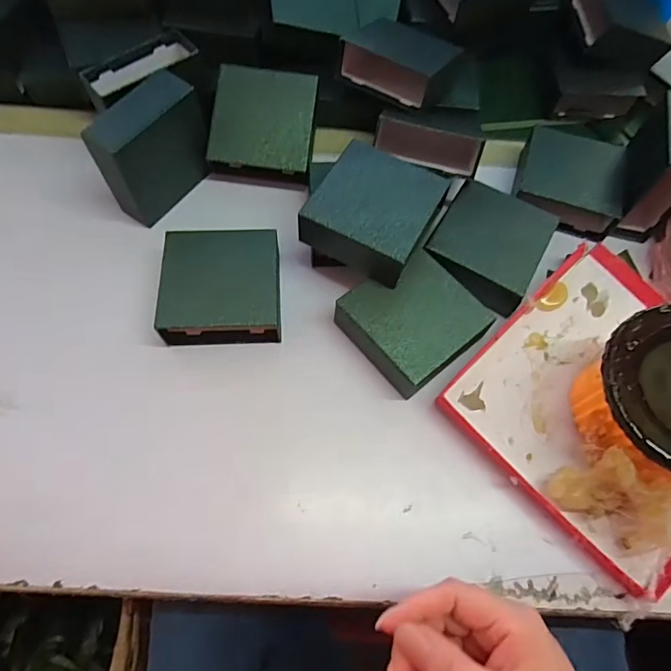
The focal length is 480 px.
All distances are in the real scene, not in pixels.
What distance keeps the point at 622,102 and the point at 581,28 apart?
87 mm

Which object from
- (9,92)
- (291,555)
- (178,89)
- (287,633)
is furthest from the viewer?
(9,92)

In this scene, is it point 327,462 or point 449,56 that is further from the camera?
point 449,56

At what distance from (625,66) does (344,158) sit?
344 mm

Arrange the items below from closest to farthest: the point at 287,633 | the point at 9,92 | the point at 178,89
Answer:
the point at 178,89
the point at 287,633
the point at 9,92

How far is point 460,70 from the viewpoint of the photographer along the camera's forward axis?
1.620 feet

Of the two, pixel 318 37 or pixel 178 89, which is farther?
pixel 318 37

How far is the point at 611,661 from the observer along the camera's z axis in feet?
1.516

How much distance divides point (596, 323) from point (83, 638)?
784 millimetres

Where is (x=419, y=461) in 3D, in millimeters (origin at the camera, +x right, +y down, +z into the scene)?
(64, 95, 362)

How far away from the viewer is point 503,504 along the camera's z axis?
347 millimetres

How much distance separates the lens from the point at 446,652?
258 mm

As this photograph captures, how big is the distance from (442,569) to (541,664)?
0.090 m

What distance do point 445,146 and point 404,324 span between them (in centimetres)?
20.7

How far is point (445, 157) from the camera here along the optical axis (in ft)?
1.550

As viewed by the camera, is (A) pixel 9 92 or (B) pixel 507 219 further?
(A) pixel 9 92

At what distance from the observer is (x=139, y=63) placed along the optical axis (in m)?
0.417

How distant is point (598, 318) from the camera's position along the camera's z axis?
403 millimetres

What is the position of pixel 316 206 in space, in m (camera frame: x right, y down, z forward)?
(-0.015, -0.099, 0.369)

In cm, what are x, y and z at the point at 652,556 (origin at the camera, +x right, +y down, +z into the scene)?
(21.1, 14.7, 32.0)

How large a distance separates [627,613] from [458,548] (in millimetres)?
117

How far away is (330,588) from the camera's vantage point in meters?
0.327

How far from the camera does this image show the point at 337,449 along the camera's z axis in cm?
36.8
